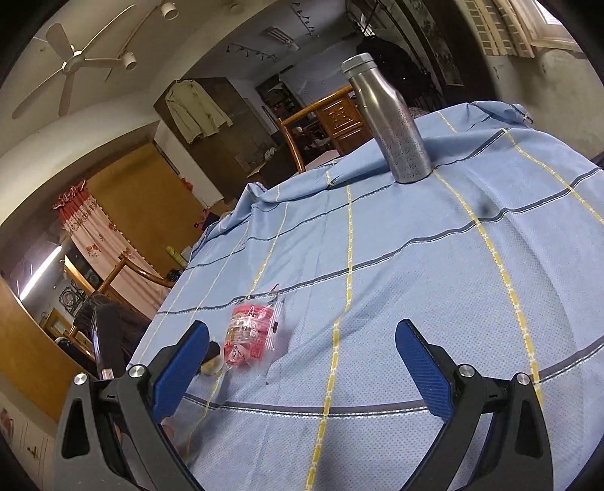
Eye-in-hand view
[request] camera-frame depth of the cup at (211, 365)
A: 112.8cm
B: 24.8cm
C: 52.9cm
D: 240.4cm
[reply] B: 24.8cm
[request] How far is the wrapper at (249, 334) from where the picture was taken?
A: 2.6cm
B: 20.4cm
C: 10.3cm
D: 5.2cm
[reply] B: 20.4cm
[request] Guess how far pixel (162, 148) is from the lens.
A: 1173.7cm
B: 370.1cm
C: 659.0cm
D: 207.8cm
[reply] D: 207.8cm
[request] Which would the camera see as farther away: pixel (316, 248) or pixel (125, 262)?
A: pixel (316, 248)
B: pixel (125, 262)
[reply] B: pixel (125, 262)
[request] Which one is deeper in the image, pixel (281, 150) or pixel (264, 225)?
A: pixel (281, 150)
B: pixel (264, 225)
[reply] A: pixel (281, 150)
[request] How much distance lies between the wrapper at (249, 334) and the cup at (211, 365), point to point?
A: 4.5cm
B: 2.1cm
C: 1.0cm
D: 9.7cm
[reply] D: 9.7cm
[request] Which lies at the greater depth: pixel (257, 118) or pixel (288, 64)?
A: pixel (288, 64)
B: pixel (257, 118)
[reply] A: pixel (288, 64)
